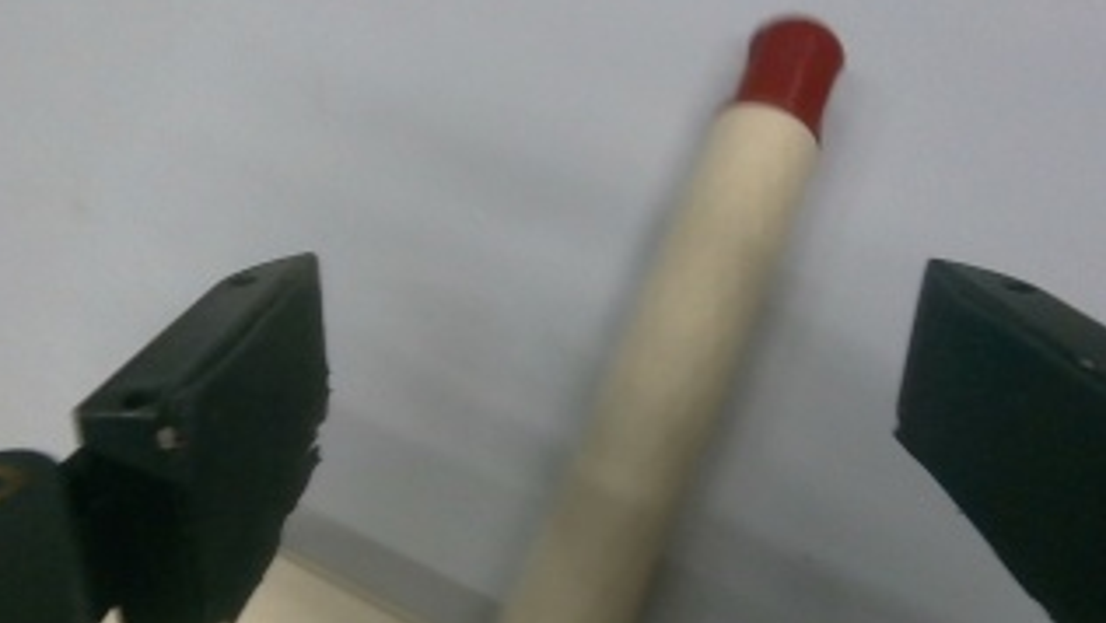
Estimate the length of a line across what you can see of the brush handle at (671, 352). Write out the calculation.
Physical span ≈ 2.2 cm
Edges: (623, 332), (729, 377)
Apparent span = sqrt((729 - 623)^2 + (377 - 332)^2) = 115 px
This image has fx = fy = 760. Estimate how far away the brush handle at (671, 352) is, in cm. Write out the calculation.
Distance from the camera = focal length * physical span / apparent span = 760 * 2.2 / 115 = 14.5 cm
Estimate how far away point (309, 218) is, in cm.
17.5
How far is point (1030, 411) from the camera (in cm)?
7.5
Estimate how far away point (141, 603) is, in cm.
6.6
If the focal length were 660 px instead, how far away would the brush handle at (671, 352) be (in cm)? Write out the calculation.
Distance from the camera = focal length * physical span / apparent span = 660 * 2.2 / 115 = 12.6 cm
